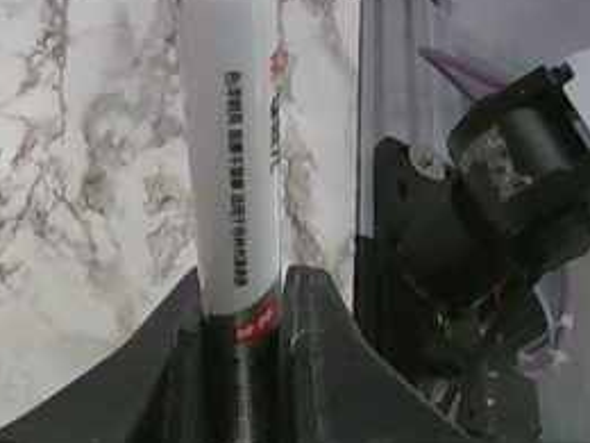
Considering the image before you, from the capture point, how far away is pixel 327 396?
0.09 m

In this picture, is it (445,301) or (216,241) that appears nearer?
(216,241)

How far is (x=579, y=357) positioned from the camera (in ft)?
1.91

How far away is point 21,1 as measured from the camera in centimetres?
49.0

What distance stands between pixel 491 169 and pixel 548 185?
0.03 meters

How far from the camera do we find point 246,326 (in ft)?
0.36

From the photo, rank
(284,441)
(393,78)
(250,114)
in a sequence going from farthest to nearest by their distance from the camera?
(393,78)
(284,441)
(250,114)

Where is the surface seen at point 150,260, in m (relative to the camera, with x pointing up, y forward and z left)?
(-0.019, 0.440, 0.071)

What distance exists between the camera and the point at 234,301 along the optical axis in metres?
0.11

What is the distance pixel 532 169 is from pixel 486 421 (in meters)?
0.15

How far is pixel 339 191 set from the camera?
547mm

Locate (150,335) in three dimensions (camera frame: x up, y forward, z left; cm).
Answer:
(-1.4, 11.1, 1.8)

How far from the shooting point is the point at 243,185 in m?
0.10

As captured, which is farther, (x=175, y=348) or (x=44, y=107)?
(x=44, y=107)

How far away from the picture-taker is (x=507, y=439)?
498mm

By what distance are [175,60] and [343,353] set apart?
0.45 metres

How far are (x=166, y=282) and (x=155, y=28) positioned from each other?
18.1cm
